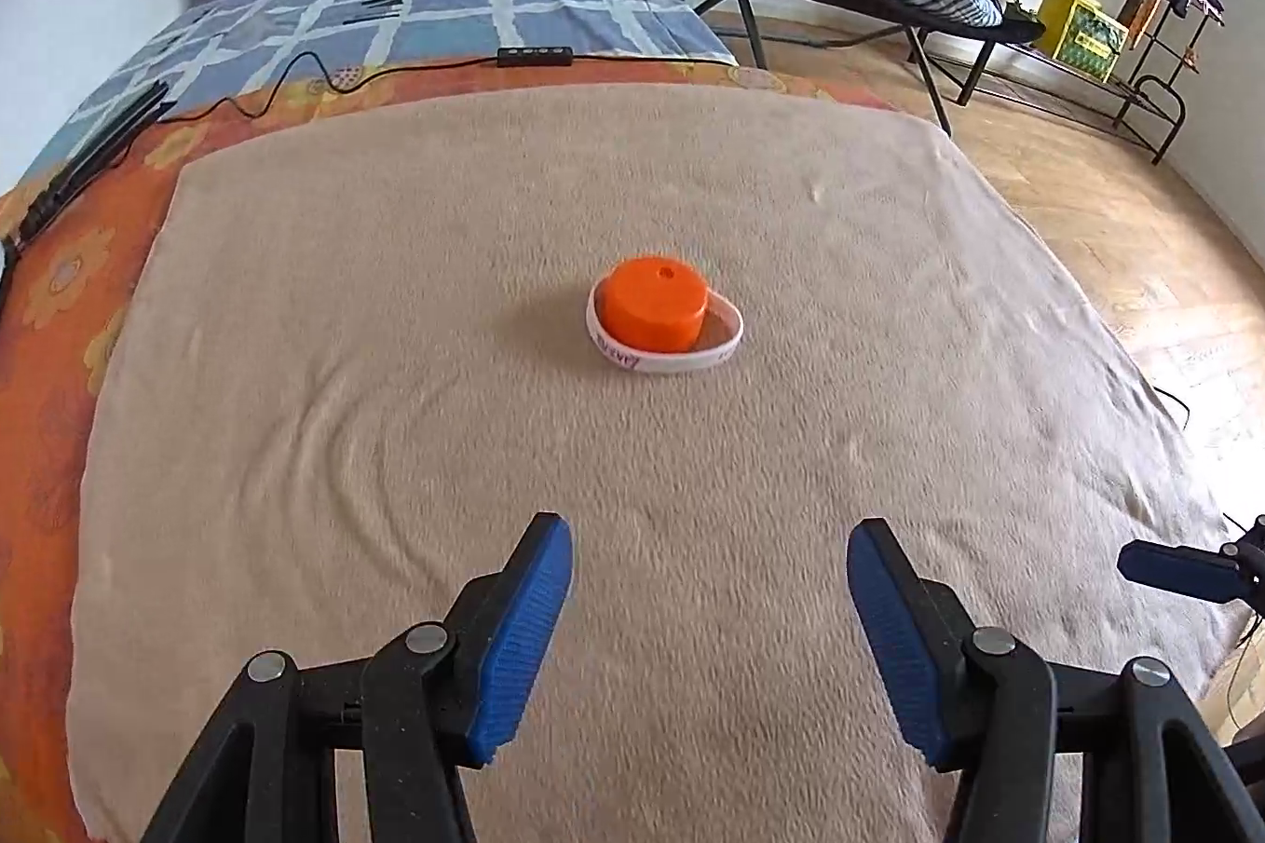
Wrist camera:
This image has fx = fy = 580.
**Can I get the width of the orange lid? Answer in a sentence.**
In reality, the orange lid is 0.048m wide.

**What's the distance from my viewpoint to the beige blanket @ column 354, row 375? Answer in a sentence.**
Seen from the camera, the beige blanket @ column 354, row 375 lies at a depth of 0.215m.

